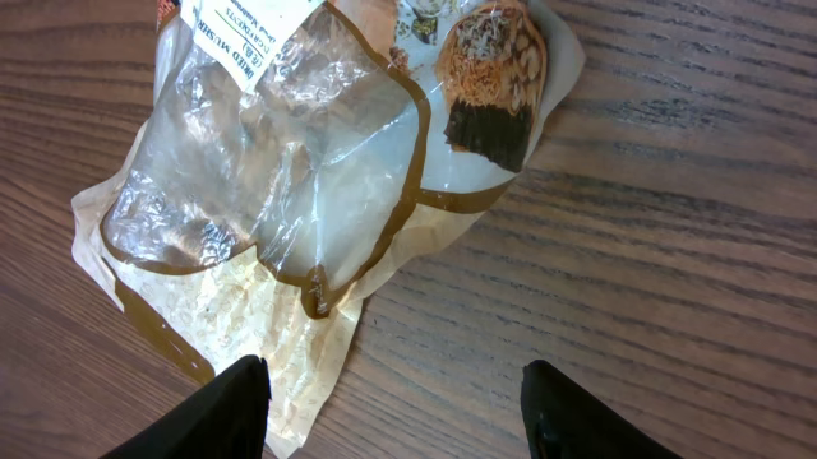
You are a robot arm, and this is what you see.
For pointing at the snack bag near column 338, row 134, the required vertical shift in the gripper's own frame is up.
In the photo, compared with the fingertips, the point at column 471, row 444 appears lower.
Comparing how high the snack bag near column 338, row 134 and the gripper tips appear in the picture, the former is higher.
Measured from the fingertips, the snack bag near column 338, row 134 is 2.9 inches away.
